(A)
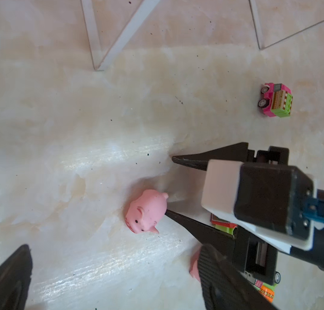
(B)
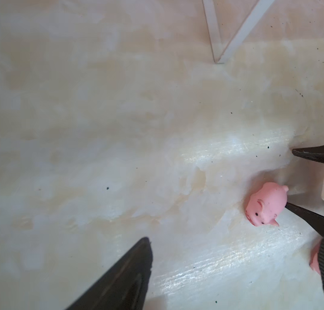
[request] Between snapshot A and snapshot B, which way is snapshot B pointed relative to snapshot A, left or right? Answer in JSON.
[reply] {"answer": "left"}
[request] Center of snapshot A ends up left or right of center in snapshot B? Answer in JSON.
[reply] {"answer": "right"}
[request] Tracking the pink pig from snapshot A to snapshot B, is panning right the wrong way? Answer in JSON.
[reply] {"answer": "no"}
